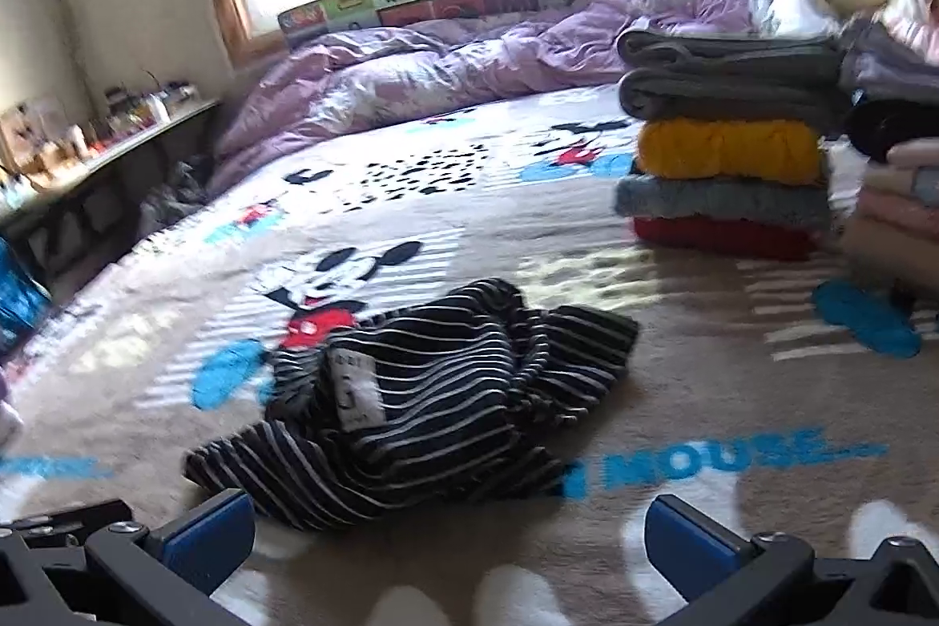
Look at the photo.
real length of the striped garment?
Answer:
Roughly 29.5 cm.
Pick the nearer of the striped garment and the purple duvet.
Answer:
the striped garment
